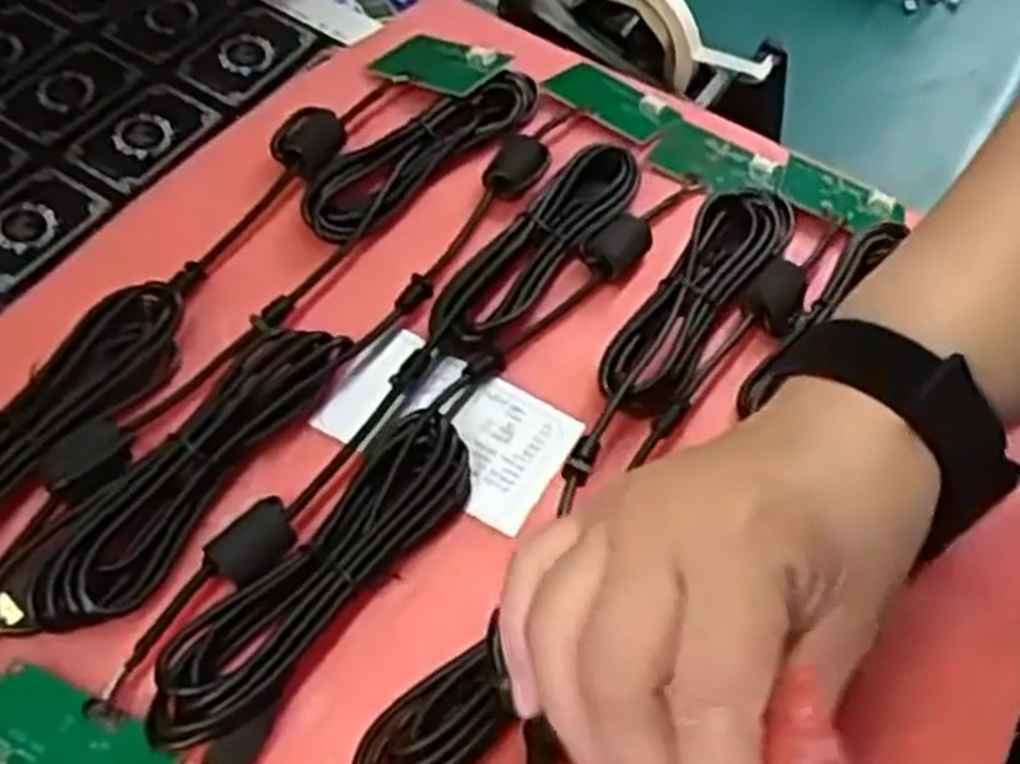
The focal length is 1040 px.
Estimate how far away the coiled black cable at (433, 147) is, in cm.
51.8
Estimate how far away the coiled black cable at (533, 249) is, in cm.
48.3
